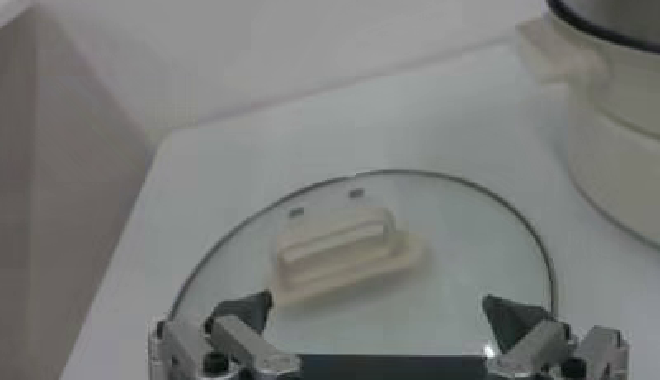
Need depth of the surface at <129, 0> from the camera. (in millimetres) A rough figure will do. About 617 millimetres.
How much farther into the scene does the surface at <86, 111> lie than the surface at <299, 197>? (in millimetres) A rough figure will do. Depth difference is 196 millimetres.
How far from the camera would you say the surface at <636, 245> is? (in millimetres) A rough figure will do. It's roughly 357 millimetres from the lens.
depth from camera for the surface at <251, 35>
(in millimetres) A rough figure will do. That's 643 millimetres.
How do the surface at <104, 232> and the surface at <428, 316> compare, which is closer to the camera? The surface at <428, 316> is the nearer one.
